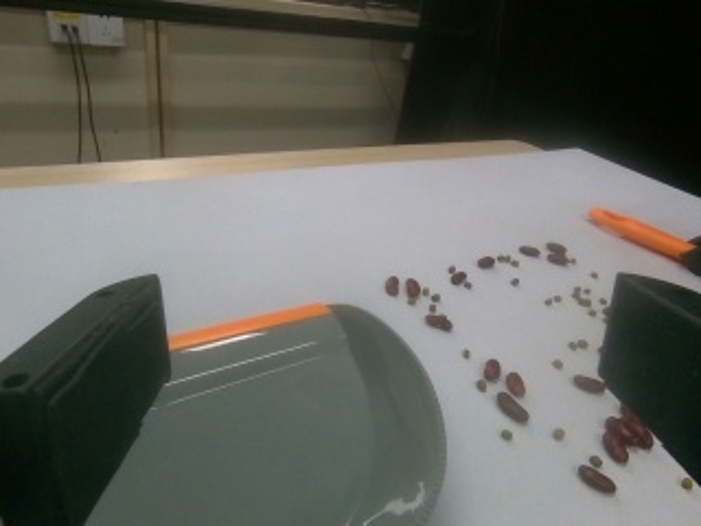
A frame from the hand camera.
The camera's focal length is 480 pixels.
Which is the far one, pixel column 351, row 202 or pixel column 237, row 242?
My answer is pixel column 351, row 202.
Find any beans and give the pixel. (Use unknown if it's out of view.)
column 509, row 399
